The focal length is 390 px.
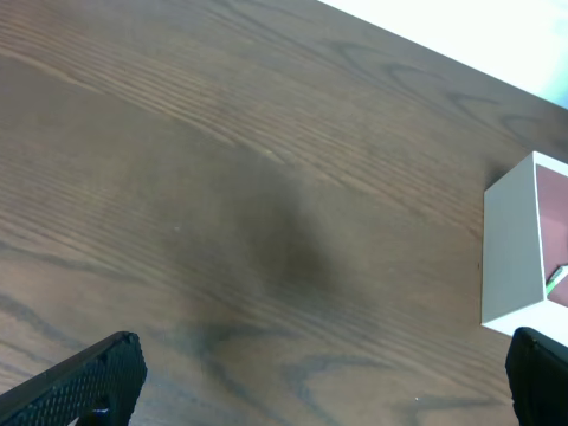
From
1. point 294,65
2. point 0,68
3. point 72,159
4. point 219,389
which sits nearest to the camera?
point 219,389

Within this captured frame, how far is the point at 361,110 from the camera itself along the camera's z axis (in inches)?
20.39

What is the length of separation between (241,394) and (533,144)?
0.550m

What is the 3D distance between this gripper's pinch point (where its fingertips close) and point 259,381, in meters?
0.265

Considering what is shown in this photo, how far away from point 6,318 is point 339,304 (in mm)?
280

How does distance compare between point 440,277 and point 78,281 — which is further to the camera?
point 440,277

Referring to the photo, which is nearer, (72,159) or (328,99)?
(72,159)

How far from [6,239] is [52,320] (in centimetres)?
8.5

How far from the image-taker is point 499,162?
529 millimetres

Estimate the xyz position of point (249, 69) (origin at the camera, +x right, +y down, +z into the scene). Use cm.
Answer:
(-4.5, -19.0, 51.1)

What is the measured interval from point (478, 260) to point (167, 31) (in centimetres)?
48.9

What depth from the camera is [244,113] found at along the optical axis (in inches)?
18.64

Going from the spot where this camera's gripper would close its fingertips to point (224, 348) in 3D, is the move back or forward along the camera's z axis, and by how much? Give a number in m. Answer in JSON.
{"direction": "forward", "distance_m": 0.246}

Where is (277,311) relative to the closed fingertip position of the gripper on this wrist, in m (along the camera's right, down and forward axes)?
(-0.013, 0.059, 0.270)

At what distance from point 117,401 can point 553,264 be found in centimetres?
52.9

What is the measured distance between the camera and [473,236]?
0.456m

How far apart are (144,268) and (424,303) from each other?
283 mm

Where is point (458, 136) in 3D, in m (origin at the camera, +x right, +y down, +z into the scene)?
(0.253, -0.111, 0.536)

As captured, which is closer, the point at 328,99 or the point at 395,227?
the point at 395,227

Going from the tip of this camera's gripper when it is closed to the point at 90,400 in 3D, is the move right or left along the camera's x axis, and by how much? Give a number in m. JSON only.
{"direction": "left", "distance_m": 0.045}

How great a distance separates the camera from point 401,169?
1.582 feet

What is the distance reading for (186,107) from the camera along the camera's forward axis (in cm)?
45.9

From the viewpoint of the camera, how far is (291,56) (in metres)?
0.541

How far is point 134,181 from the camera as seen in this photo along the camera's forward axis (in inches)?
15.76

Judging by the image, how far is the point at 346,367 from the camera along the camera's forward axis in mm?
353

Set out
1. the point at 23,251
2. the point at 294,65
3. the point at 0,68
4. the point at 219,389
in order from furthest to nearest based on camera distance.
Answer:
the point at 294,65, the point at 0,68, the point at 23,251, the point at 219,389

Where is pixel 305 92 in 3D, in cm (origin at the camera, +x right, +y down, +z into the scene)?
(3.0, -16.0, 51.1)
